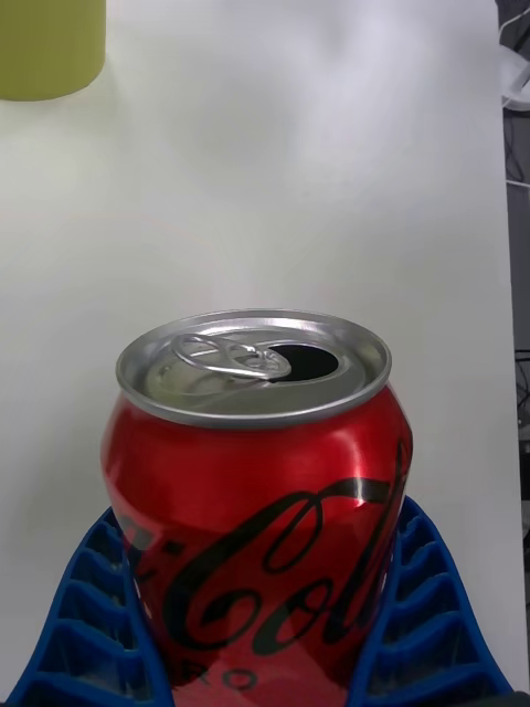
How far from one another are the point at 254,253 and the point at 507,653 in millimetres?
329

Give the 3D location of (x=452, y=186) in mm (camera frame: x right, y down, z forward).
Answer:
(204, -183, 466)

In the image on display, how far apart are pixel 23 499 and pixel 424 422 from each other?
27.4 centimetres

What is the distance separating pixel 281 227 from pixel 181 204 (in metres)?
0.087

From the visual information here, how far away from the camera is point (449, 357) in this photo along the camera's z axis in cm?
36.4

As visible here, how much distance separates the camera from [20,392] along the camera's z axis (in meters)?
0.267

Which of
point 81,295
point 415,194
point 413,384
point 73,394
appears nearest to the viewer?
point 73,394

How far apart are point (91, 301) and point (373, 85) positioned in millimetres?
428

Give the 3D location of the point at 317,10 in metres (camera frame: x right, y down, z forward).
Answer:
(0.069, -0.439, 0.547)

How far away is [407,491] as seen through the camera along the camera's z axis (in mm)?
303

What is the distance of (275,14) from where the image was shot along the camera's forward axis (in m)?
0.518

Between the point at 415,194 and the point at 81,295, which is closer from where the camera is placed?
the point at 81,295

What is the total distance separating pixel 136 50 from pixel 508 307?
44.4cm

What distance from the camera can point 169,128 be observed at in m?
0.396

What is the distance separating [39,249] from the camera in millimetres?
312

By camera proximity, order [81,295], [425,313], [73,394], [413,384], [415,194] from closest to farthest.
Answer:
[73,394] < [81,295] < [413,384] < [425,313] < [415,194]

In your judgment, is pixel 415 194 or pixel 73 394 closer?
pixel 73 394

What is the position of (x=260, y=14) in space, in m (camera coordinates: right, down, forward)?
(-0.004, -0.405, 0.510)

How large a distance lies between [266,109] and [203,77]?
71 mm

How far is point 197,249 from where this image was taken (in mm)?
347

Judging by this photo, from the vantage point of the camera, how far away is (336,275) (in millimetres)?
371

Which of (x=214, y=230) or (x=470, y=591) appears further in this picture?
(x=214, y=230)

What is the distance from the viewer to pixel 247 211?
37.7 cm
